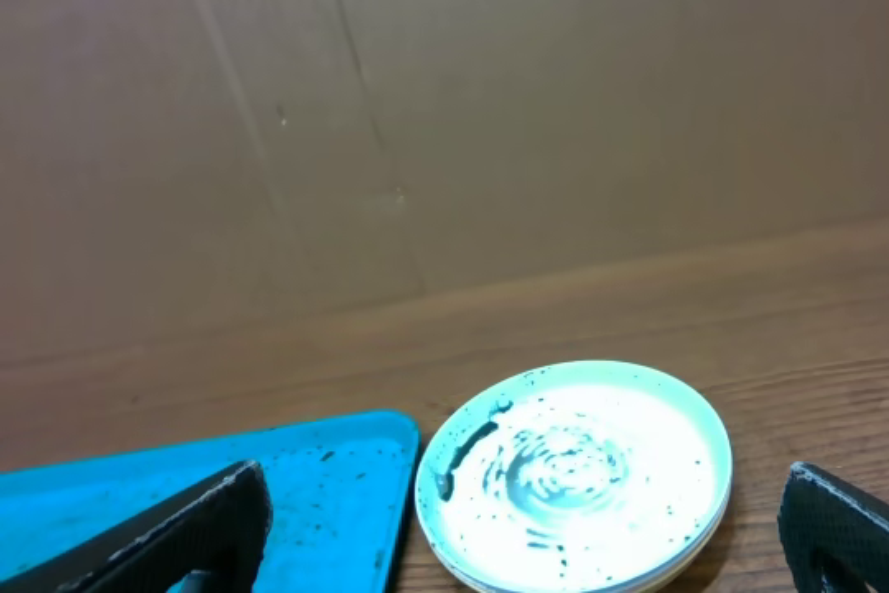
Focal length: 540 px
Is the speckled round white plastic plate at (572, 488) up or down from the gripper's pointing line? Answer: down
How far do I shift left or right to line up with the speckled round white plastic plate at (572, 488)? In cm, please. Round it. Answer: right: 3cm
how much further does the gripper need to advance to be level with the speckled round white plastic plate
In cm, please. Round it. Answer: 17cm
